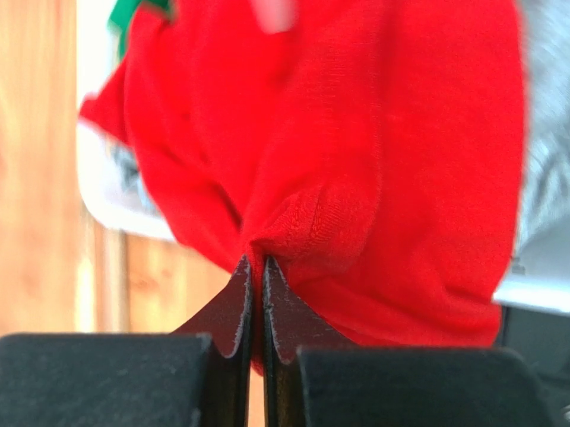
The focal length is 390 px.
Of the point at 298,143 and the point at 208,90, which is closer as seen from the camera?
the point at 298,143

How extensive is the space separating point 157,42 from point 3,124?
1.156ft

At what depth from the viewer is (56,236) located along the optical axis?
0.431 metres

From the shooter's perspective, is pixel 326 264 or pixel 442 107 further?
pixel 442 107

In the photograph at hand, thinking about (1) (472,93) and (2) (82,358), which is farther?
(1) (472,93)

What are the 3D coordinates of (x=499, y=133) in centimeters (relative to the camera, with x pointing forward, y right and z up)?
(17.1, 9.2, 3.5)

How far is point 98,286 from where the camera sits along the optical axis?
0.372m

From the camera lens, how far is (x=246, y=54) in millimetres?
182

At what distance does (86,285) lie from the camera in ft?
1.195

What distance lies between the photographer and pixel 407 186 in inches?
6.72

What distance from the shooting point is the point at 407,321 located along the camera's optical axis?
0.169 metres

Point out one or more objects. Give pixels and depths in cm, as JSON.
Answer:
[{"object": "t-shirt", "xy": [376, 160], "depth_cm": 15.6}]

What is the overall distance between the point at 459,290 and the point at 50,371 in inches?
6.75

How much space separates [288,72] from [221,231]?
0.279 ft

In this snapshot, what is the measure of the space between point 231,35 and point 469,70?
0.109 m

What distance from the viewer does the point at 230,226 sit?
198mm

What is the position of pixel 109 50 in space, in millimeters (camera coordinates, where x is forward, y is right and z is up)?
(274, -129, 120)

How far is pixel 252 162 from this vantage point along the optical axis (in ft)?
0.601
